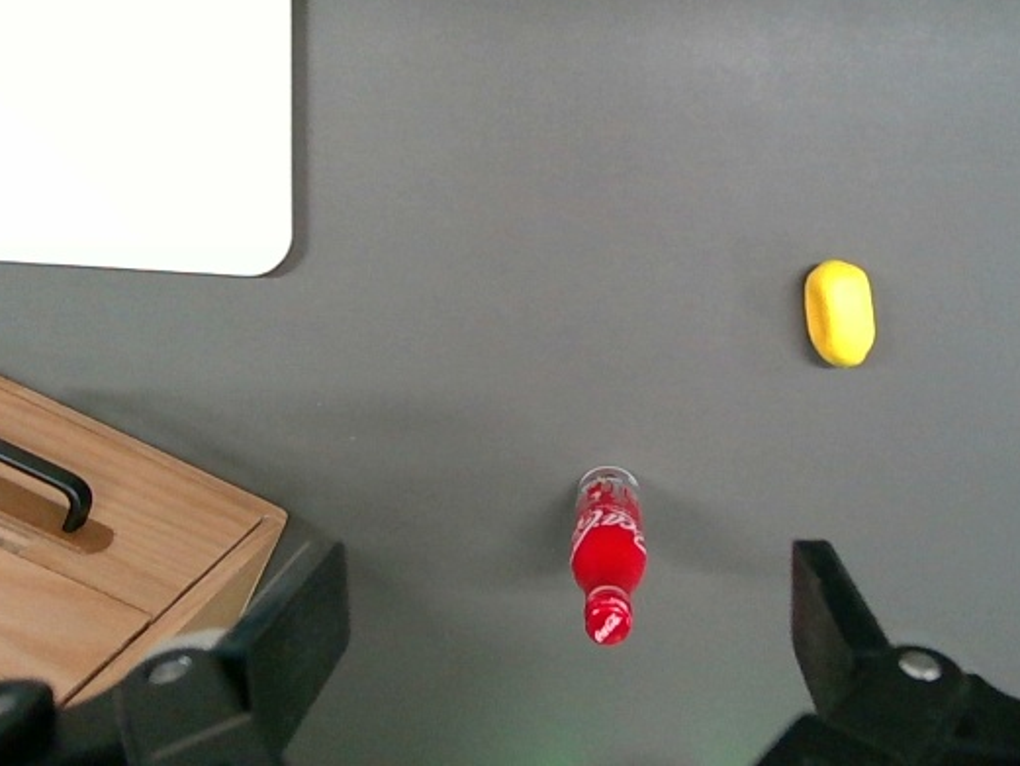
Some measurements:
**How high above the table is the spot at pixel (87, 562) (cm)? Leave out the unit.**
15.0

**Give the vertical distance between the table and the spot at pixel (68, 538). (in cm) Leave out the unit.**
13.9

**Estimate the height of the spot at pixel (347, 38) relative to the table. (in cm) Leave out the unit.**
0.0

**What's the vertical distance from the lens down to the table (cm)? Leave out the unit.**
58.7

